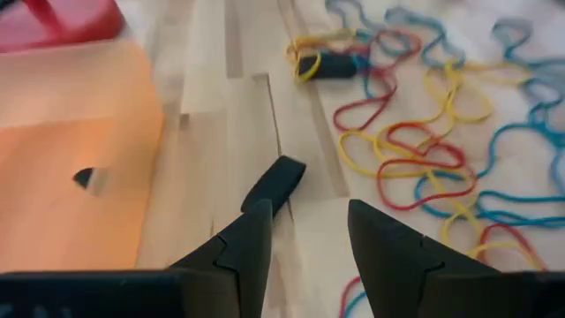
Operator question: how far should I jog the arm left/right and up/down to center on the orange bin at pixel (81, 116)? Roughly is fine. Aligning the claw with the orange bin at pixel (81, 116) in the end effector's frame takes 20cm to the left and 0cm up.
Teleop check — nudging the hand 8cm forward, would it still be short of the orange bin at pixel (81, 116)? yes
